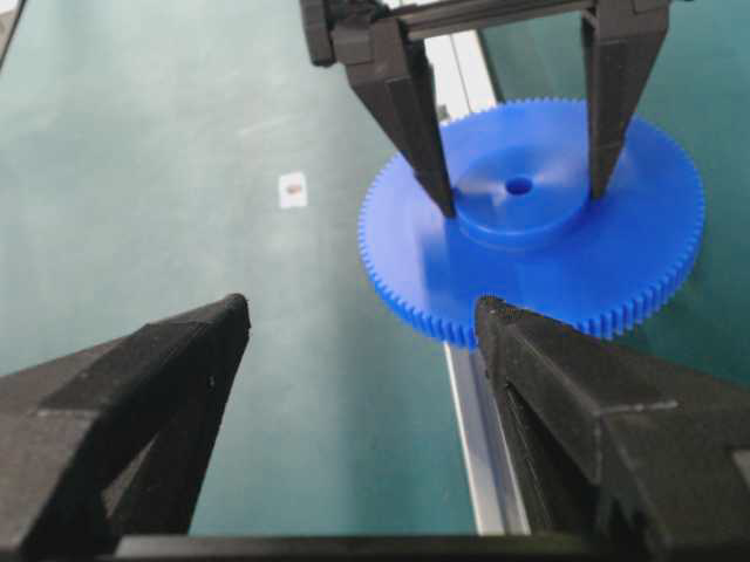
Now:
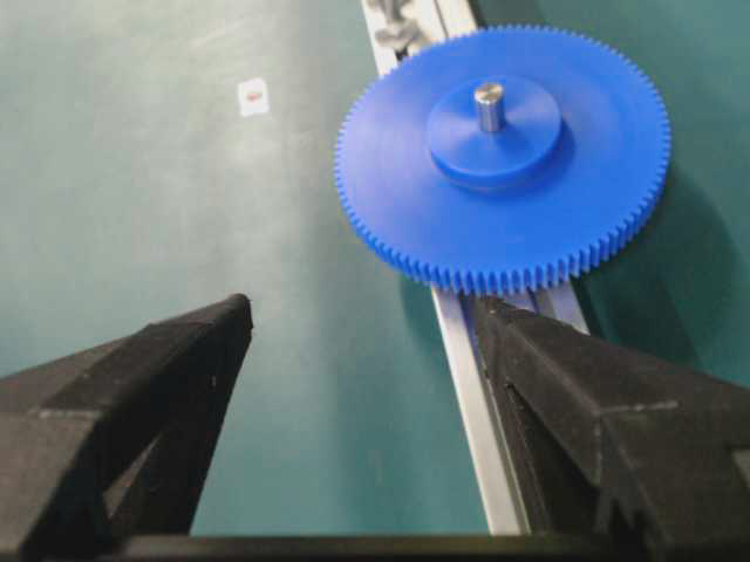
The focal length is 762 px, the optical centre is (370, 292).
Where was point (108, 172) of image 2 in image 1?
[147, 248]
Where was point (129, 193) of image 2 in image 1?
[166, 271]
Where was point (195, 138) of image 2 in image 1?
[233, 224]
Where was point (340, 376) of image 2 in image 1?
[358, 473]
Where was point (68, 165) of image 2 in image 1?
[109, 238]
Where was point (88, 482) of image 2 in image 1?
on the gripper
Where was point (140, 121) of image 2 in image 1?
[182, 201]
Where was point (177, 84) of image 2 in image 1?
[220, 170]
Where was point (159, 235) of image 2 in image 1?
hidden
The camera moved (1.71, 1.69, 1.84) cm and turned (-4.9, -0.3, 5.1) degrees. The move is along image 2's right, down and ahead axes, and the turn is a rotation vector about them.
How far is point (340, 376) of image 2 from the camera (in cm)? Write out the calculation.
Same point in image 1: (358, 473)
Lens distortion: small
Without the rotation = (358, 473) rotated by (4.9, 0.3, -5.1) degrees = (375, 406)
Disparity in x = 375 − 340 = 35 px
Pixels from centre = 375 − 370 = 5 px
Depth = (focal length × move right − pixels from centre × move ahead) / disparity = (762 × 1.71 − 5 × 1.84) / 35 = (1303.02 − 9.2) / 35 = 1293.82 / 35 = 37.0 cm
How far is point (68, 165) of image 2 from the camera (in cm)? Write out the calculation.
Same point in image 1: (109, 238)
Lens distortion: small
Without the rotation = (109, 238) rotated by (4.9, 0.3, -5.1) degrees = (105, 196)
Disparity in x = 105 − 68 = 37 px
Pixels from centre = 105 − 370 = -265 px
Depth = (focal length × move right − pixels from centre × move ahead) / disparity = (762 × 1.71 − (-265) × 1.84) / 37 = (1303.02 − (-487.6)) / 37 = 1790.62 / 37 = 48.4 cm
